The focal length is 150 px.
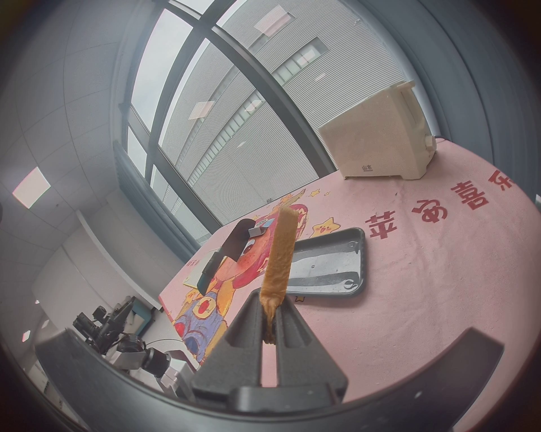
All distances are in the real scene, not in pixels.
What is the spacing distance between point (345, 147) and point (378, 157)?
0.079 m

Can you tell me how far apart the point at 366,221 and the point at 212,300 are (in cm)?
35.0

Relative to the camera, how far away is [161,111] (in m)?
1.041

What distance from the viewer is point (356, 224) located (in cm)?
21.7

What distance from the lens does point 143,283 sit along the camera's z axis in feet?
7.898

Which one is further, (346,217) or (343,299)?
(346,217)

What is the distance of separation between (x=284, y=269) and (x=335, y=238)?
173 mm

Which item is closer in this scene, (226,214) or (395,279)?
(395,279)

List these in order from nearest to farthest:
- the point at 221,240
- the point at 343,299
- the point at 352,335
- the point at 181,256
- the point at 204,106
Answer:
the point at 352,335
the point at 343,299
the point at 221,240
the point at 204,106
the point at 181,256

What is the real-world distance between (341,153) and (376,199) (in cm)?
14.8

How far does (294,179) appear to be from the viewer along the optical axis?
0.987m

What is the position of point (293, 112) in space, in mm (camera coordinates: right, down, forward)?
(119, -537, 652)

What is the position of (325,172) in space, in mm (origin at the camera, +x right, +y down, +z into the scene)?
(299, -233, 743)

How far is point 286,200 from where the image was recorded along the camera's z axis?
548 mm

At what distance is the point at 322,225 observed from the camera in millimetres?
277

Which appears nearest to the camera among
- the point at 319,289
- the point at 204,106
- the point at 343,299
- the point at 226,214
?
the point at 343,299

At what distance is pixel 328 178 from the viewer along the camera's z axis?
0.454 m

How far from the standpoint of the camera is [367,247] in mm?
170

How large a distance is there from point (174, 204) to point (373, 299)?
2531 millimetres

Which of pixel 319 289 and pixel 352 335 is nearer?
pixel 352 335

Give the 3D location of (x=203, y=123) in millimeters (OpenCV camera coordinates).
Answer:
(-553, -758, 1014)

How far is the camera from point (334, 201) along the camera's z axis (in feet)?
1.044

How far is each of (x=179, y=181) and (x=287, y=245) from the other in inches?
74.35
